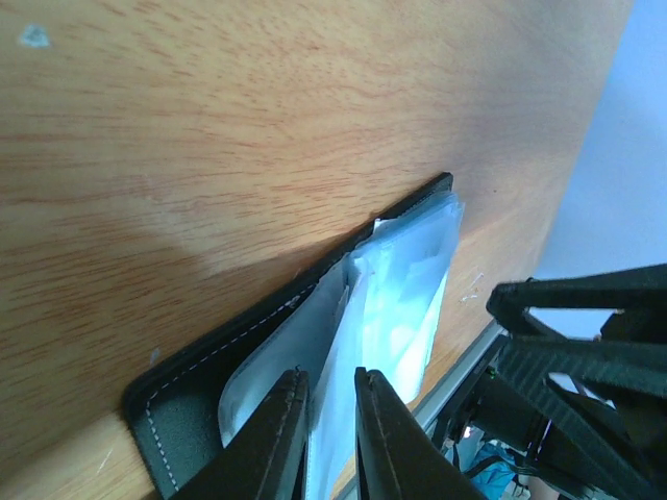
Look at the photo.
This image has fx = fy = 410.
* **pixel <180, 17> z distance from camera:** 6.8 centimetres
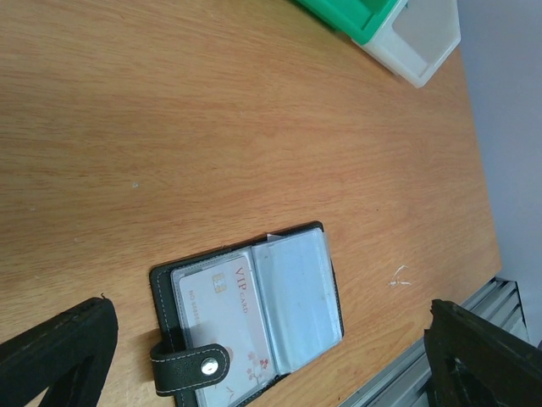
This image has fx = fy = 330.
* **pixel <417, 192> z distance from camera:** 42.8 centimetres
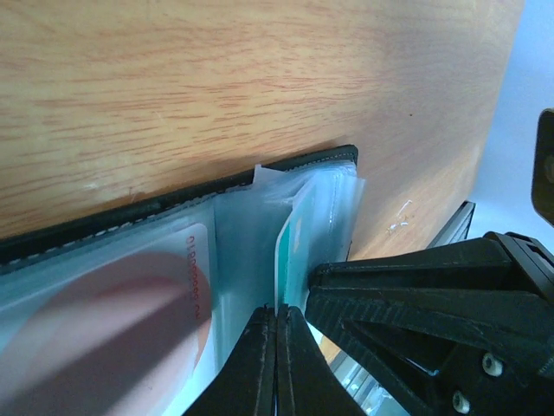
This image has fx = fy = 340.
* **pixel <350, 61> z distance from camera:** 14.0 centimetres
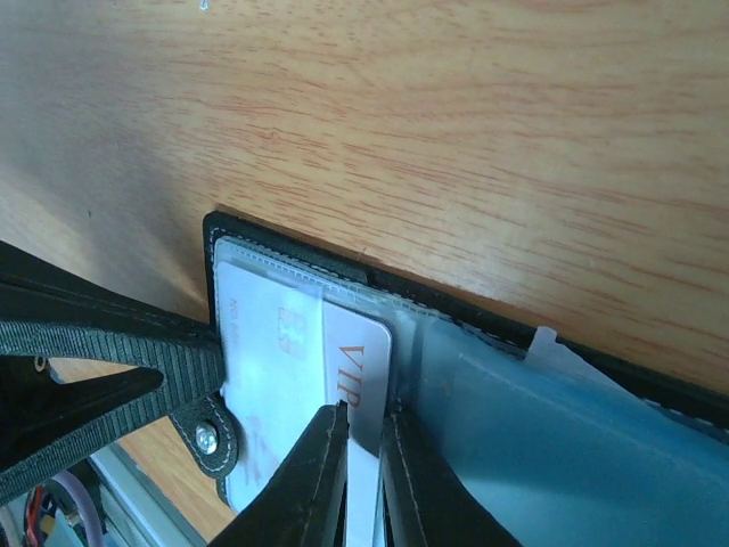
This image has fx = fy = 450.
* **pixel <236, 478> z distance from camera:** 13.9 centimetres
